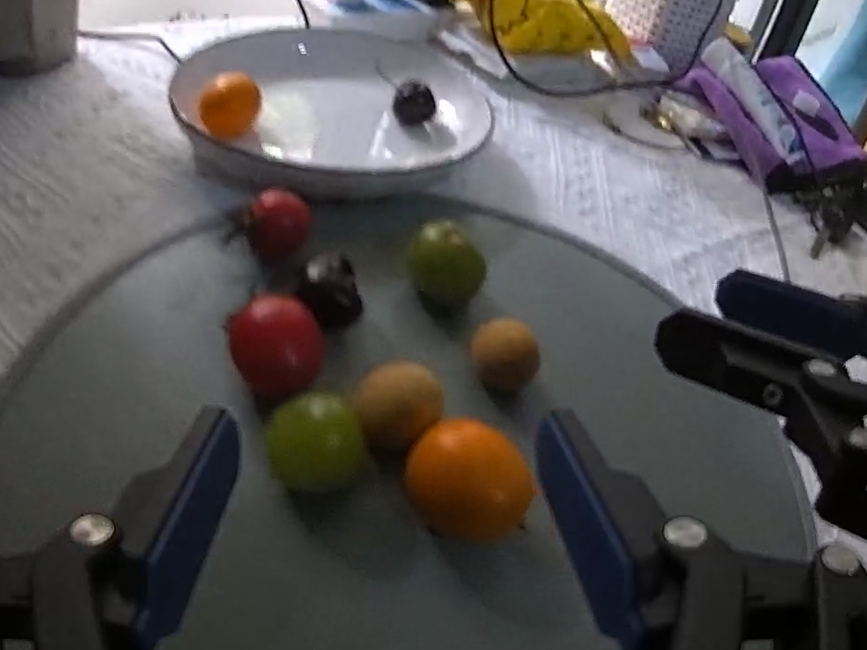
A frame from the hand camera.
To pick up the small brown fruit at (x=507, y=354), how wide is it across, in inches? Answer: I'd estimate 0.9 in.
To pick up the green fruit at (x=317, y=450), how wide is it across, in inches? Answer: I'd estimate 1.1 in.
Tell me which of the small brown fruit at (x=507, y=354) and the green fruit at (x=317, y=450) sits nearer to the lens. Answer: It's the green fruit.
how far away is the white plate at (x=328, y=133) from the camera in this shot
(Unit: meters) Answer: I'd estimate 0.302 m.
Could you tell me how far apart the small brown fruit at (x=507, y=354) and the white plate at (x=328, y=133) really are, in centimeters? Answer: It's about 17.1 cm.
